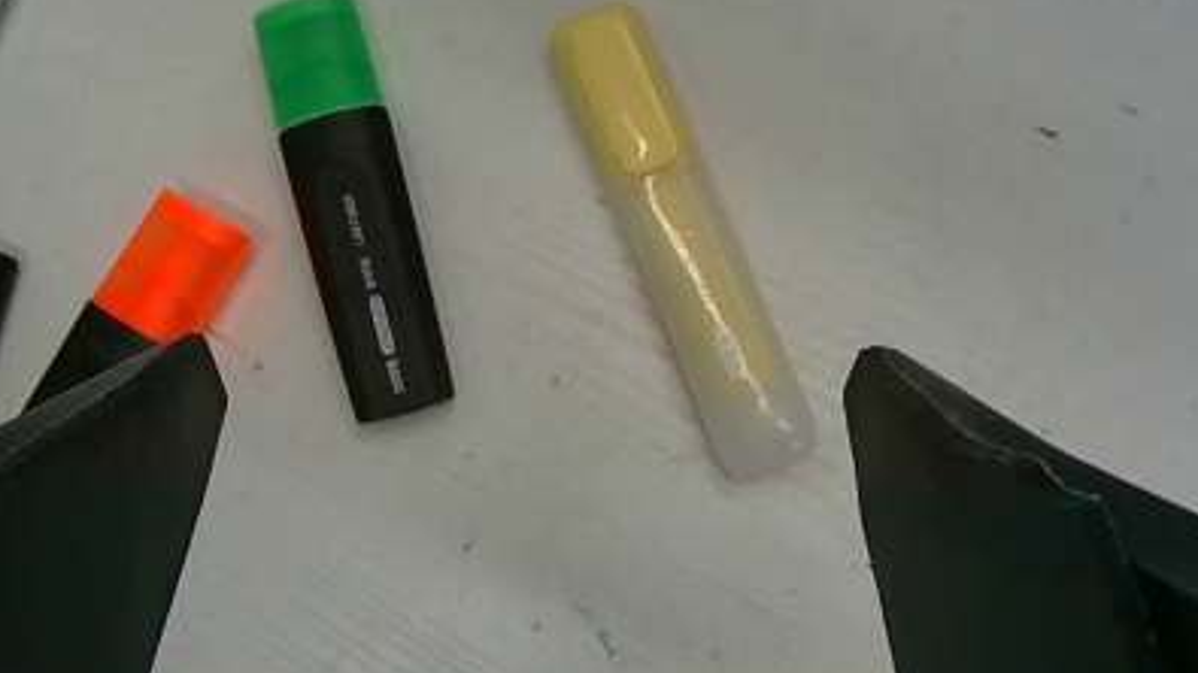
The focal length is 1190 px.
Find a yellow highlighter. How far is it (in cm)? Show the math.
Pixel: (744, 389)
Edges: (586, 13), (777, 468)
Size in the image = √((777 − 586)² + (468 − 13)²) = 493 px
True size ≈ 11.7 cm
Distance = focal length × true size / size in the image = 1190 × 11.7 / 493 = 28.2 cm
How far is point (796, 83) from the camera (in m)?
0.30
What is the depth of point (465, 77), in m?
0.30
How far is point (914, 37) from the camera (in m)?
0.30
